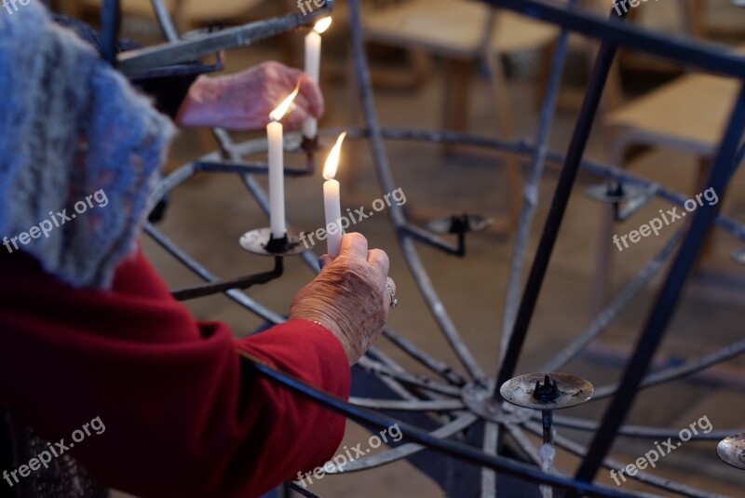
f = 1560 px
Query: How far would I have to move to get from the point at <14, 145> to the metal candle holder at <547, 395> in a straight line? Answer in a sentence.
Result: The 3D distance between the point at <14, 145> and the metal candle holder at <547, 395> comes to 0.484 m.
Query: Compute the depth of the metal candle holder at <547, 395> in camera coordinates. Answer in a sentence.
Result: Seen from the camera, the metal candle holder at <547, 395> lies at a depth of 1.305 m.
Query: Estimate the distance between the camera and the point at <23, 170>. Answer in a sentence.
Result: The scene depth at the point at <23, 170> is 1.122 m.
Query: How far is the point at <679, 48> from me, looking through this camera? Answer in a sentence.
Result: The estimated depth of the point at <679, 48> from the camera is 1.044 m.
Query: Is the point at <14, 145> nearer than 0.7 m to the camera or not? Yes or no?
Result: No
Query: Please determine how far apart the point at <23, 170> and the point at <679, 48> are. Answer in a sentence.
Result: The real-world distance between the point at <23, 170> and the point at <679, 48> is approximately 0.468 m.
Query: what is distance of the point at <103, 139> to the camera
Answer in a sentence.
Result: Looking through the camera, the point at <103, 139> is about 1.145 m away.
